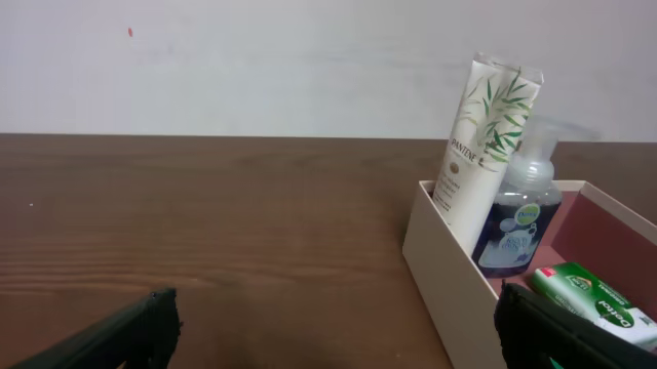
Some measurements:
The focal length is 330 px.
Relative to the camera, the tube at (482, 145) sits at a depth of 24.5 centimetres.
Pixel (636, 189) has a depth from the camera of 54.2 centimetres.
The vector from the container at (441, 257) to the pale wall at (258, 62) has a length of 43.0 centimetres.
When pixel (124, 138) and the container at (441, 257) are compared by distance to the camera, the closer is the container at (441, 257).
Pixel (562, 186) lies at roughly 34.8 centimetres from the camera.
The z-distance from the camera to the pale wall at (258, 62) is 54.1 centimetres.
By my estimate, pixel (487, 22) is 55.4 centimetres from the camera.
The camera sees pixel (210, 28) at a depth of 50.6 centimetres.
